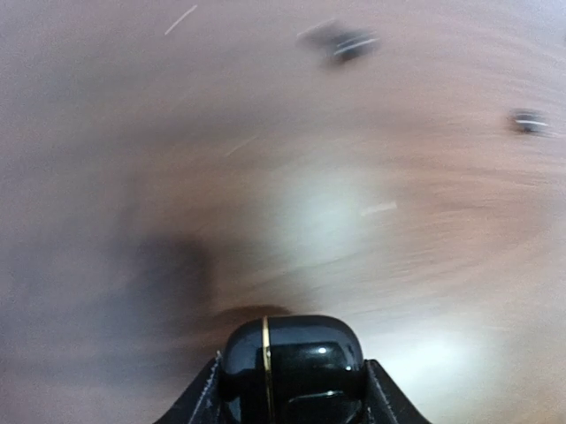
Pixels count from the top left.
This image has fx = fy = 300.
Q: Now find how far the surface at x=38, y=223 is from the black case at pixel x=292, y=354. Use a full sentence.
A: The estimated distance from the surface at x=38, y=223 to the black case at pixel x=292, y=354 is 14.3 centimetres.
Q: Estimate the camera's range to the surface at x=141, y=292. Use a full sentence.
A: From where the picture was taken, the surface at x=141, y=292 is about 12.1 centimetres away.
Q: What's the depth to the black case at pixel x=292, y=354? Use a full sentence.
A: The black case at pixel x=292, y=354 has a depth from the camera of 7.5 centimetres.
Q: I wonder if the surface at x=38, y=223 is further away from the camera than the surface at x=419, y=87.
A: no
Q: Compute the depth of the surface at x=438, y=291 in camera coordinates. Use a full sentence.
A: The surface at x=438, y=291 is at a depth of 13.7 centimetres.
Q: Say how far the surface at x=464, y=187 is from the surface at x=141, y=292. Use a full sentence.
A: A straight line from the surface at x=464, y=187 to the surface at x=141, y=292 would be 17.4 centimetres long.
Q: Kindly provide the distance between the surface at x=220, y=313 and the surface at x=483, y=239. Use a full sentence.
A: The surface at x=220, y=313 and the surface at x=483, y=239 sit about 14.4 centimetres from each other.
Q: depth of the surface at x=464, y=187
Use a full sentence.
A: The z-distance from the camera to the surface at x=464, y=187 is 14.5 centimetres.
